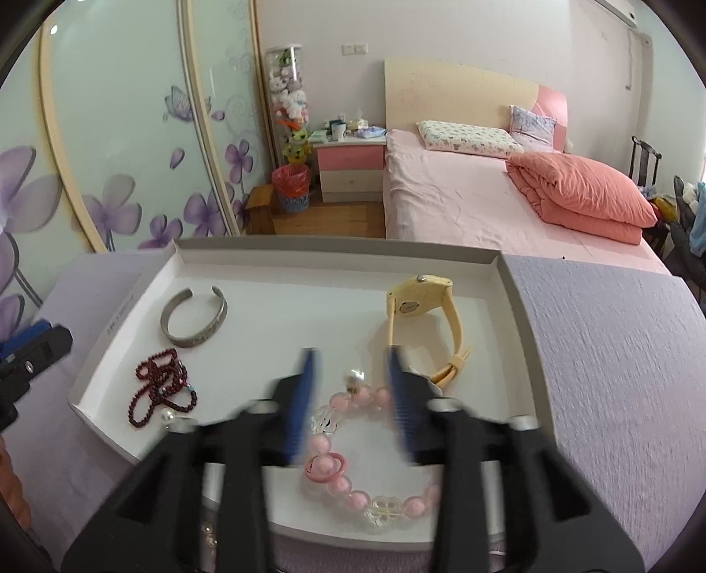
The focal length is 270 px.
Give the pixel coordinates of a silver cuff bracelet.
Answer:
(194, 315)

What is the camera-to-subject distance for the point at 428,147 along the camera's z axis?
4.545 feet

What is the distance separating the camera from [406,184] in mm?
1076

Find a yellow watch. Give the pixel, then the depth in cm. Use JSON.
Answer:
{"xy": [424, 302], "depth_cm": 18.8}

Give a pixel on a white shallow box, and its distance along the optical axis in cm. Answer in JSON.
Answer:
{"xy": [508, 282], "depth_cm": 18.7}

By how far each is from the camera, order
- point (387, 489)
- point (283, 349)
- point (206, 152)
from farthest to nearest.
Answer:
1. point (206, 152)
2. point (283, 349)
3. point (387, 489)

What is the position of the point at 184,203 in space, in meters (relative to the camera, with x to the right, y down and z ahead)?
(-0.764, -0.376, 1.030)

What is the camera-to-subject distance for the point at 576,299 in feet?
0.667

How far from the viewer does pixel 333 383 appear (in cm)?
16.7

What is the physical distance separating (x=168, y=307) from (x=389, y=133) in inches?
71.23

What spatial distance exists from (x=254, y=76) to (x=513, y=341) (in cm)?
211.9

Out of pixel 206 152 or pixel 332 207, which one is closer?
pixel 206 152

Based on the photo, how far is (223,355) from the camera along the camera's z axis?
0.184 m

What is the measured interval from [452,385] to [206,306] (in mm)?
209

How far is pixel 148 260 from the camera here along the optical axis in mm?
284

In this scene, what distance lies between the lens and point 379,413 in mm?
149

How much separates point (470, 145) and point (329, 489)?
66.33 inches

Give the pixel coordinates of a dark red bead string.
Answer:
[161, 386]

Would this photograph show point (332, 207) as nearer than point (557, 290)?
No

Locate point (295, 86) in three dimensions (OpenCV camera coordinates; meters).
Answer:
(-0.373, -1.326, 1.423)

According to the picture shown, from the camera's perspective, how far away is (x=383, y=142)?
5.042 ft
